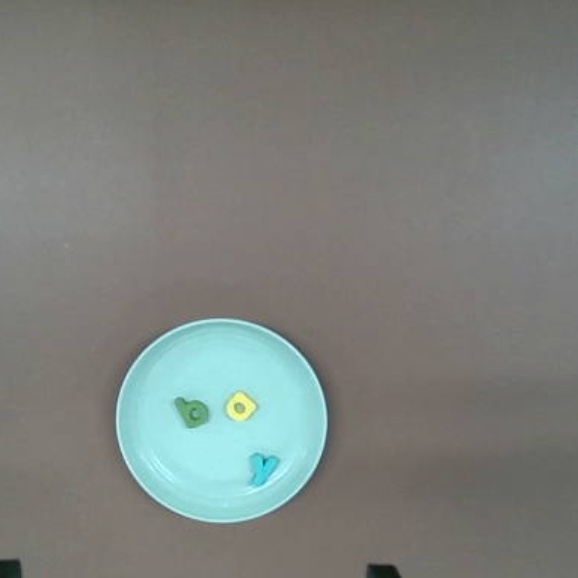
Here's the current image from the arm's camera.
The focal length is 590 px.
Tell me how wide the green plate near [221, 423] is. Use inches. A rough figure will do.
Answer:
about 8 in
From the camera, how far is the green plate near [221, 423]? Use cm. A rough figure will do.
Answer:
about 57 cm
